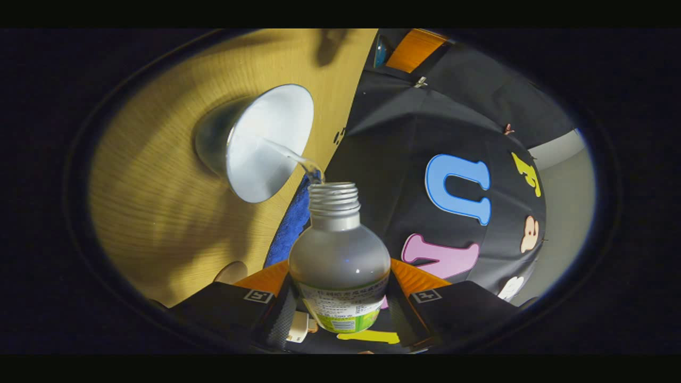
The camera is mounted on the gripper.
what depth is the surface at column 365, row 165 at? 0.574 m
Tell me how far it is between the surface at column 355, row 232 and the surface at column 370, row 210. 0.434 m
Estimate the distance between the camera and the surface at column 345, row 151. 0.602 m
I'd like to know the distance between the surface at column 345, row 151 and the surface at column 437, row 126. 0.352 m
